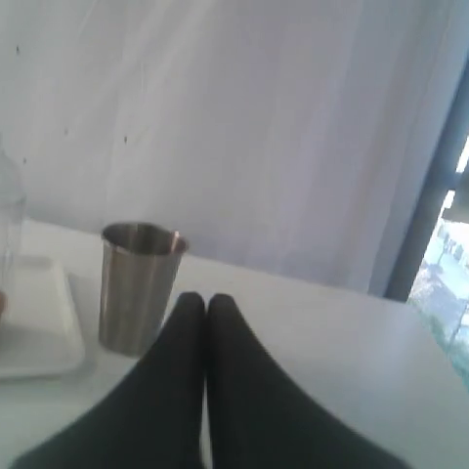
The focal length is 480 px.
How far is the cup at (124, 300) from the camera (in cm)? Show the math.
True size ≈ 13.4 cm
Endpoints: (108, 349), (150, 224)
Size in the image = √((150 − 108)² + (349 − 224)²) = 132 px
Distance from the camera = focal length × true size ÷ size in the image = 480 × 13.4 ÷ 132 = 48.7 cm
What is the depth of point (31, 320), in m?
0.510
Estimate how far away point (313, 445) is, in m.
0.060
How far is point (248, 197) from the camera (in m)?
0.748
